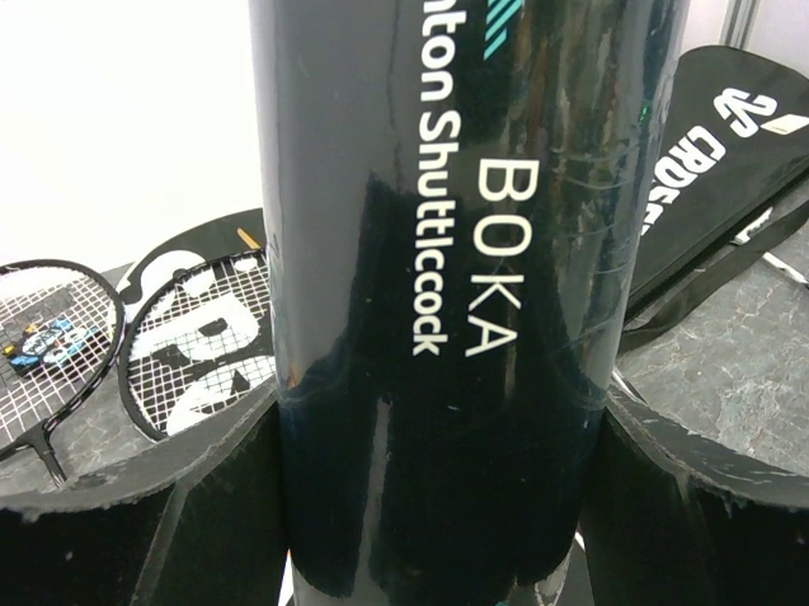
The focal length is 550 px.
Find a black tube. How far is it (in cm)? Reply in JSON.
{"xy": [462, 114], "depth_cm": 6.9}
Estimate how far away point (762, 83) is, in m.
0.733
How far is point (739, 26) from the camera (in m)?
0.791
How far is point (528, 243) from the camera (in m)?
0.075
